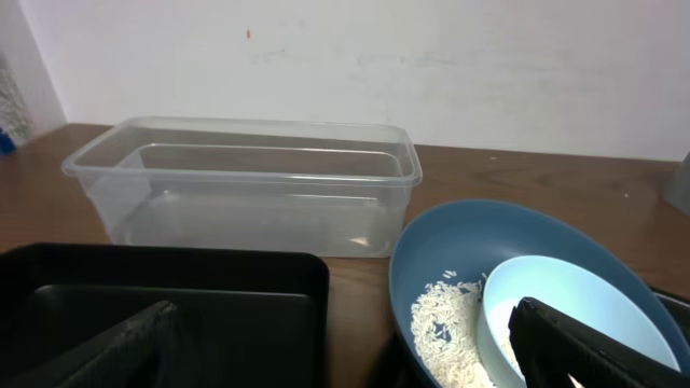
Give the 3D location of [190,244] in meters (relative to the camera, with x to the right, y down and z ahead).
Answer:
(-0.165, 0.051, 0.365)

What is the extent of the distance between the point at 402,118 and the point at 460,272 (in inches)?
13.47

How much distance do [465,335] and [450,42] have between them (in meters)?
0.430

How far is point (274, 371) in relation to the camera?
255 mm

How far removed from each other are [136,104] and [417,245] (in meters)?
0.569

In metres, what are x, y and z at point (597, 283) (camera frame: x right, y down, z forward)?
(0.184, 0.066, 0.256)

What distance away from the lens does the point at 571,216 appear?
44.3cm

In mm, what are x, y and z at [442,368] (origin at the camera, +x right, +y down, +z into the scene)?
(65, 120, 241)

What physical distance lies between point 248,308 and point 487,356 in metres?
0.192

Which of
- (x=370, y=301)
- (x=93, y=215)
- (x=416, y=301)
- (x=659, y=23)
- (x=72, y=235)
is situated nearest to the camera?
(x=416, y=301)

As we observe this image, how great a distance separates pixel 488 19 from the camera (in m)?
0.503

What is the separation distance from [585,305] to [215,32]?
57.8cm

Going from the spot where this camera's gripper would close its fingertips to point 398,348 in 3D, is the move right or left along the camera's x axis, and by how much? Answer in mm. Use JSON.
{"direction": "right", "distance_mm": 41}

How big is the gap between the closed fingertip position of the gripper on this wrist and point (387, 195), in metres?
0.228

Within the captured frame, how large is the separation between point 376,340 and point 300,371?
0.213 feet

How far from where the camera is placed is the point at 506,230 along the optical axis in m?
0.319

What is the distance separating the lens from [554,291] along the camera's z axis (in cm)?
26.8

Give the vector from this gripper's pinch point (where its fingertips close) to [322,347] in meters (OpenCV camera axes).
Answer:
(-0.017, 0.075, 0.154)

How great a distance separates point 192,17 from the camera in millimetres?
526

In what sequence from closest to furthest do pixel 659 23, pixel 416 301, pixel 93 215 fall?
pixel 416 301 < pixel 93 215 < pixel 659 23

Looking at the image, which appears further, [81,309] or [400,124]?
[400,124]

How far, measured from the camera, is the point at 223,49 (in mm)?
549

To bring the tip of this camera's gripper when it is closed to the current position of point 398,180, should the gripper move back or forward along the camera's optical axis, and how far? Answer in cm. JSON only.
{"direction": "forward", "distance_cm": 20.7}

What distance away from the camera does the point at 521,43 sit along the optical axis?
51.7cm

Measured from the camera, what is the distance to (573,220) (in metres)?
0.434

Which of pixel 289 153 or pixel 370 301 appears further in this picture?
pixel 289 153
